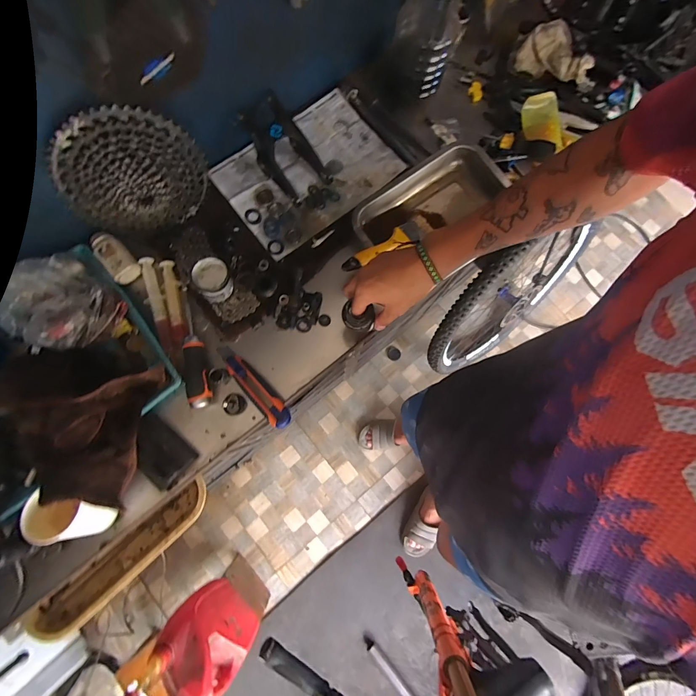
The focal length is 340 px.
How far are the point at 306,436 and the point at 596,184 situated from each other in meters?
1.280

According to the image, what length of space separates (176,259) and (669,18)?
38.77 inches

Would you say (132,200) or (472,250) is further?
(132,200)

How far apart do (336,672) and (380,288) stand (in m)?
1.514

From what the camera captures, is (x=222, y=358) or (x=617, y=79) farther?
(x=617, y=79)

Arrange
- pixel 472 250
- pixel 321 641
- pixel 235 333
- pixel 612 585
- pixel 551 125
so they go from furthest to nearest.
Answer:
pixel 321 641
pixel 551 125
pixel 235 333
pixel 472 250
pixel 612 585

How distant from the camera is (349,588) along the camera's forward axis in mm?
1346

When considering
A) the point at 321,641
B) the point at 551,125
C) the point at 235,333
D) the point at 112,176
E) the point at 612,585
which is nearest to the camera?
the point at 612,585

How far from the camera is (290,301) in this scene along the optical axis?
56.6 cm

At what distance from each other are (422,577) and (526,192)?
992mm

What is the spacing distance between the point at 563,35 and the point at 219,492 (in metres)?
1.669

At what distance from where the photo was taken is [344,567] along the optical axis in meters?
1.370

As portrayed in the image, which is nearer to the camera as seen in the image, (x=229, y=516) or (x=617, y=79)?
(x=617, y=79)

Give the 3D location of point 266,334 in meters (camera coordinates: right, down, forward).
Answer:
(-0.137, -0.023, 0.569)

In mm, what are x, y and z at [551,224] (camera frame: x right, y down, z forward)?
(219, -133, 365)

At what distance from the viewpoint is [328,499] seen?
1376 mm

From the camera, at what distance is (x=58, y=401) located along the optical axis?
1.420ft

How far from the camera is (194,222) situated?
58.9 centimetres

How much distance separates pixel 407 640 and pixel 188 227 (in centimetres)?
160.2

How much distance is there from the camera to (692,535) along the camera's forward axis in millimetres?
177

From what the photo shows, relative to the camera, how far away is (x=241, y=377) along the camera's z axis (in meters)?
0.529

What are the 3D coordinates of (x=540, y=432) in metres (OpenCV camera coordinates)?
(0.164, 0.072, 0.287)

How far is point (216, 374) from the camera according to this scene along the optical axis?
1.737 ft
